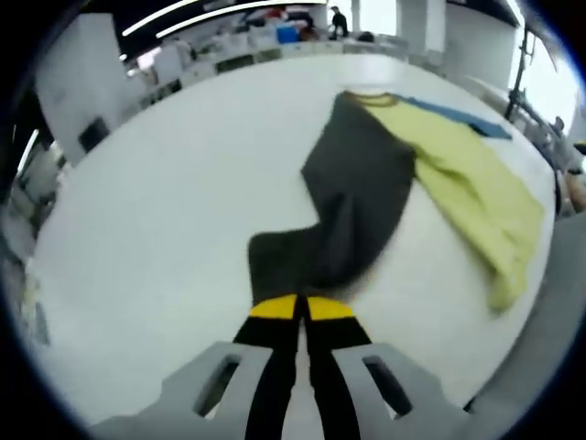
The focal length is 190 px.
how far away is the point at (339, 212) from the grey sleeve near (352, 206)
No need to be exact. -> Close to 15mm.
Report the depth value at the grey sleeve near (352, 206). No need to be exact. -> It's about 175mm away.
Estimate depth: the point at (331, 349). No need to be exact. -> Estimated at 60mm.
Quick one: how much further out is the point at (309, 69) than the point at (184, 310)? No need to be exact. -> 411mm more distance.
